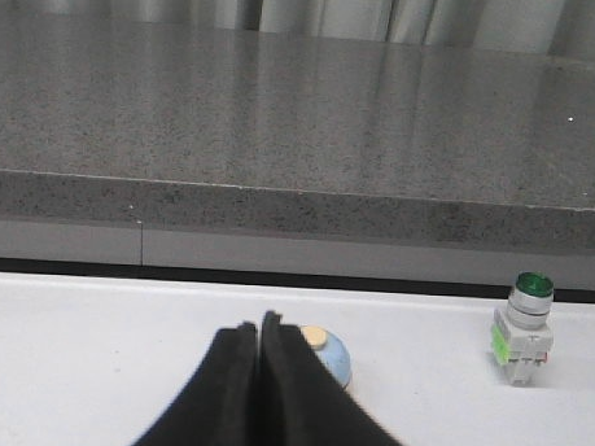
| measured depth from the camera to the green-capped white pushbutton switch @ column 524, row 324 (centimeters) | 46.0 |
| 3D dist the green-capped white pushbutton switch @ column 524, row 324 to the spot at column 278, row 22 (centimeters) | 75.1 |
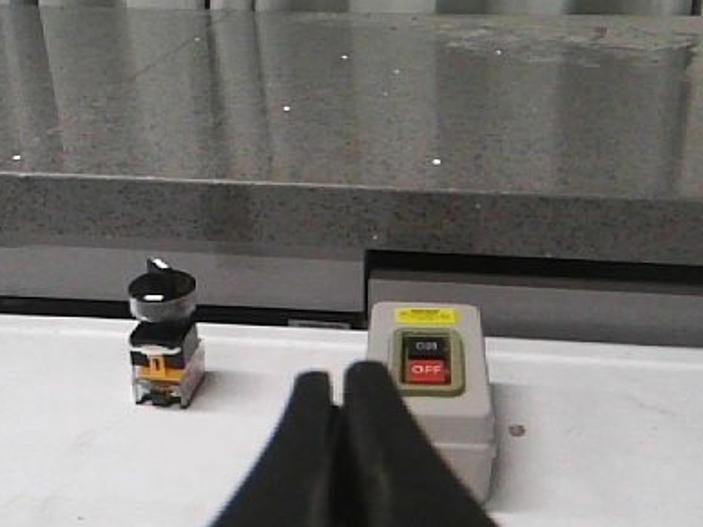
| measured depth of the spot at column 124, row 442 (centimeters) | 44.9 |
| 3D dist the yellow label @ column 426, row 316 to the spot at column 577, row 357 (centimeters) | 11.6 |
